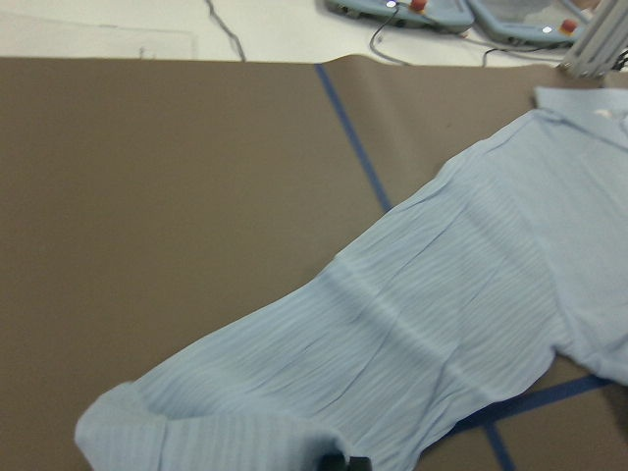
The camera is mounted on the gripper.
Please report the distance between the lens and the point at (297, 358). 290 mm
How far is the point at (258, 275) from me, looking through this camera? 325 mm
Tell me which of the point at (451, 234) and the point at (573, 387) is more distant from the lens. the point at (451, 234)
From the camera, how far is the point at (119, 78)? 433 mm
